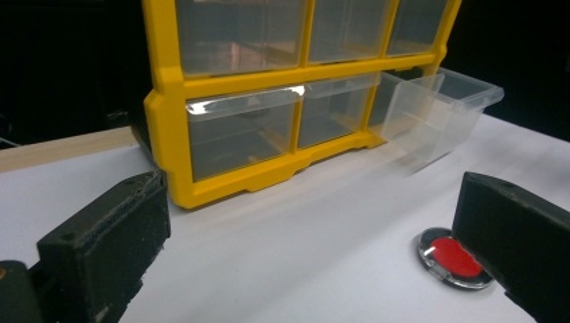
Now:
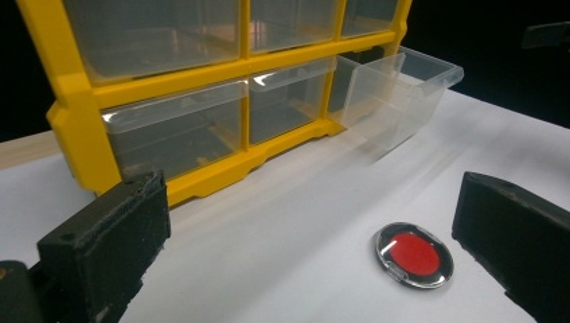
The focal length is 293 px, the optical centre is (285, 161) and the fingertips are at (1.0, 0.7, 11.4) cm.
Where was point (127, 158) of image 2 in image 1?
[195, 149]
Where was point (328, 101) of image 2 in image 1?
[369, 115]
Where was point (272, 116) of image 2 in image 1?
[315, 126]
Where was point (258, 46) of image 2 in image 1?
[312, 58]
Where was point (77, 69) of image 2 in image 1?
[175, 63]
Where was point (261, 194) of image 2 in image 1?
[305, 194]
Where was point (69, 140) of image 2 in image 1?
[159, 122]
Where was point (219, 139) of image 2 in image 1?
[268, 142]
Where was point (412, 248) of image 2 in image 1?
[454, 250]
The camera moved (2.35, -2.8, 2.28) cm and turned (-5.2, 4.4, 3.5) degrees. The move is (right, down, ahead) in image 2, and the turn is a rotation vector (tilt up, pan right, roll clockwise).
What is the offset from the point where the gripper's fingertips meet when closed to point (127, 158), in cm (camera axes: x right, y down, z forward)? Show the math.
In image 1: (195, 149)
Lens distortion: small
With the camera's turn undone = (195, 149) rotated by (5.2, -4.4, -3.5) degrees = (168, 128)
Parallax in x = 168 − 127 = 41 px
Pixels from centre = 168 − 285 = -117 px
Depth = (focal length × move right − pixels from centre × move ahead) / parallax = (293 × 2.35 − (-117) × 2.28) / 41 = (688.55 − (-266.76)) / 41 = 955.31 / 41 = 23.3 cm
Right of the camera = (x − centre x) × depth / focal length = (127 − 285) × 23.3 / 293 = -12.6 cm
Down from the camera = (y − centre y) × depth / focal length = (158 − 161) × 23.3 / 293 = -0.2 cm
From the fingertips = (right, down, depth) − fingertips = (-12.6, -0.2, 23.3) − (1.0, 0.7, 11.4) = (-13.6, -0.9, 11.9) cm
Is that point where the fingertips would close? no
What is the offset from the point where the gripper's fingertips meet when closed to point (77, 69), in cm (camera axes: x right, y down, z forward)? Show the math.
In image 1: (175, 63)
Lens distortion: small
With the camera's turn undone = (175, 63) rotated by (5.2, -4.4, -3.5) degrees = (137, 37)
Parallax in x = 137 − 77 = 60 px
Pixels from centre = 137 − 285 = -148 px
Depth = (focal length × move right − pixels from centre × move ahead) / parallax = (293 × 2.35 − (-148) × 2.28) / 60 = (688.55 − (-337.44)) / 60 = 1025.99 / 60 = 17.1 cm
Right of the camera ≈ -12.3 cm
Down from the camera ≈ -5.5 cm
From the fingertips = (right, down, depth) − fingertips = (-12.3, -5.5, 17.1) − (1.0, 0.7, 11.4) = (-13.3, -6.2, 5.7) cm
Is that point where the fingertips would close? no
